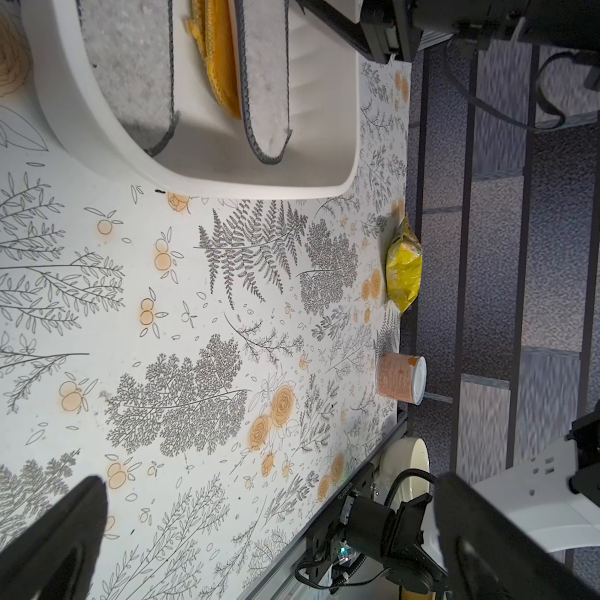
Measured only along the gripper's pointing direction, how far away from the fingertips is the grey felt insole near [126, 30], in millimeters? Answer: 147 millimeters
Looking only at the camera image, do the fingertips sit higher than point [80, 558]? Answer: yes
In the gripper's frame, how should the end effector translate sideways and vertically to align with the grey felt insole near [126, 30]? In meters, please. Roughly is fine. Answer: left 0.07 meters, up 0.12 meters
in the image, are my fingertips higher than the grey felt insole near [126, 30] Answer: no
